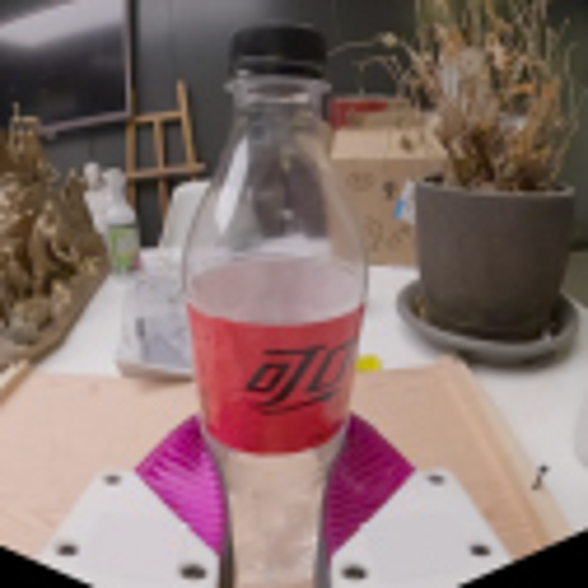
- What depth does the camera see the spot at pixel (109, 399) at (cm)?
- 41.7 centimetres
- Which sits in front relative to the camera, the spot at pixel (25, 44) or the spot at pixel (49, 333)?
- The spot at pixel (49, 333)
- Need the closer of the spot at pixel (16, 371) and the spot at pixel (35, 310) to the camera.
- The spot at pixel (16, 371)
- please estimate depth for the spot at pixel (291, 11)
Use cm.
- 204.0 centimetres
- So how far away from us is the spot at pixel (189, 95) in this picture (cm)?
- 216.9 centimetres
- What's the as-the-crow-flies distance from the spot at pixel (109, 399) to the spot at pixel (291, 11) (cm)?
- 244.7 centimetres
